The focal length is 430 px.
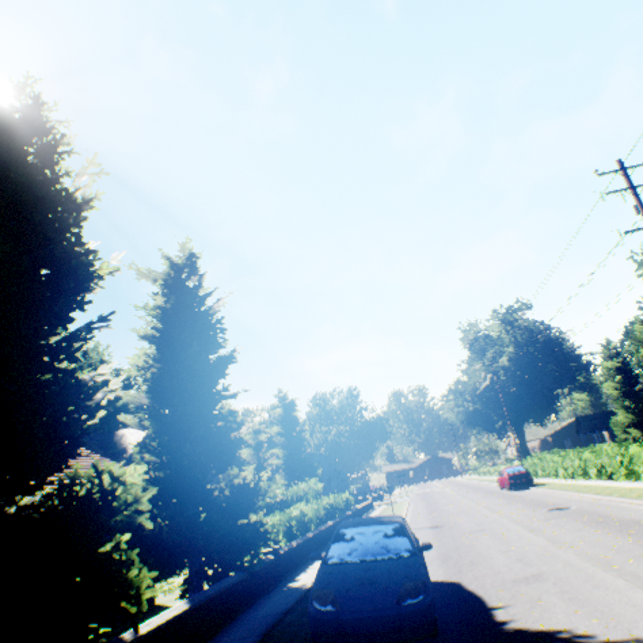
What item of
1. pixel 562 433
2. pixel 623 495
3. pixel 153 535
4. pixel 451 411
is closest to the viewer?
pixel 153 535

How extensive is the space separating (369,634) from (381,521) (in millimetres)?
2545

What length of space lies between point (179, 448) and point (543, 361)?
2367 inches

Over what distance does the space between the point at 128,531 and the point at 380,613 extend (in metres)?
8.35

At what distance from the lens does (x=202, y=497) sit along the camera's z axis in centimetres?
1210

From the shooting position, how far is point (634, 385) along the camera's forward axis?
42896 mm

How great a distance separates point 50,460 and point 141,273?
8.39m

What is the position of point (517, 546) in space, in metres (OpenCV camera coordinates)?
(5.51, 6.32, 11.92)

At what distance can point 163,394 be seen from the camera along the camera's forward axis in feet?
40.6

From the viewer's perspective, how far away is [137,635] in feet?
22.3

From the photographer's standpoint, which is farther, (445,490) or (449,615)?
(445,490)

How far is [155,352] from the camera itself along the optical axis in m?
12.2

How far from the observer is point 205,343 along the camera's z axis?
45.6 feet

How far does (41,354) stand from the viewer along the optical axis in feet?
22.0

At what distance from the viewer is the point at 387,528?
26.9 feet

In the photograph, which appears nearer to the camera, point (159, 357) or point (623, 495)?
point (159, 357)

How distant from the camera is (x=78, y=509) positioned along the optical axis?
627 cm

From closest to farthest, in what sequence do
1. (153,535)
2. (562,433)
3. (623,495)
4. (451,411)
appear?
(153,535) → (623,495) → (451,411) → (562,433)

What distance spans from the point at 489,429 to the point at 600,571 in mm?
63838

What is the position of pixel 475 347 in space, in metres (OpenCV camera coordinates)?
(23.47, 4.12, 64.87)

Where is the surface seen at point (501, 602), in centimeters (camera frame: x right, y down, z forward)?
(315, 494, 744)

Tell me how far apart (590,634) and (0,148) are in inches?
447

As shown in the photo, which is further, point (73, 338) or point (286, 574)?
point (286, 574)
